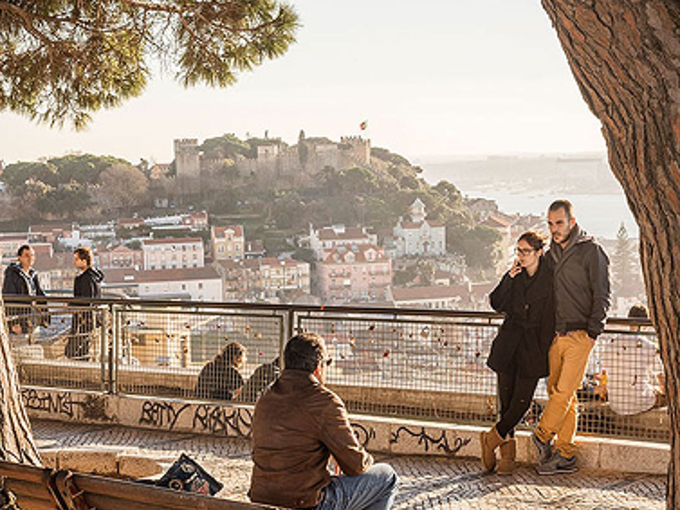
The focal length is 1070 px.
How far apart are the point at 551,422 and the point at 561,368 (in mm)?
403

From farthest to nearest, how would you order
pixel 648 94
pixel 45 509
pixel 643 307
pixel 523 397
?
pixel 643 307 > pixel 523 397 > pixel 45 509 > pixel 648 94

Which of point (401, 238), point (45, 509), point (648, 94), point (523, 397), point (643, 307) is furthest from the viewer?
point (401, 238)

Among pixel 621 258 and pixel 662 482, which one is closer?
pixel 662 482

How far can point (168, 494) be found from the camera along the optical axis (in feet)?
13.3

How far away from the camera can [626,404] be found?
7389mm

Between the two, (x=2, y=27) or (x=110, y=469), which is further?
(x=2, y=27)

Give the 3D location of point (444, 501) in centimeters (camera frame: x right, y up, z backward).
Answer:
(63, -150, -649)

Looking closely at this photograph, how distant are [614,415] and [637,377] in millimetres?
358

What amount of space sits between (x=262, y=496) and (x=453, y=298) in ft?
204

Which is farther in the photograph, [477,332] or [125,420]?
[125,420]

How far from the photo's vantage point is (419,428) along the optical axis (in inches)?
309

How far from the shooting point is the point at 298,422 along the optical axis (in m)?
4.52

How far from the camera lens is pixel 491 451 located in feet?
23.5

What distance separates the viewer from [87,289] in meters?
11.0

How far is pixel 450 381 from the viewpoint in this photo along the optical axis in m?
8.05

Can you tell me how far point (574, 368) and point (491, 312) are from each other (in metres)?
0.80

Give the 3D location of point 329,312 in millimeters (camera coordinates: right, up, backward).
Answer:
(-84, -445, -8231)

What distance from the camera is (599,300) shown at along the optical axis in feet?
21.7

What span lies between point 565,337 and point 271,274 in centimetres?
7039

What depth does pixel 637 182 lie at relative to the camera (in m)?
3.33

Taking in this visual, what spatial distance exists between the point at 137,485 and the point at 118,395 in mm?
5261

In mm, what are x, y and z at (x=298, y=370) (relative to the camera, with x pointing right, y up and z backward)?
(-179, -498, -4609)
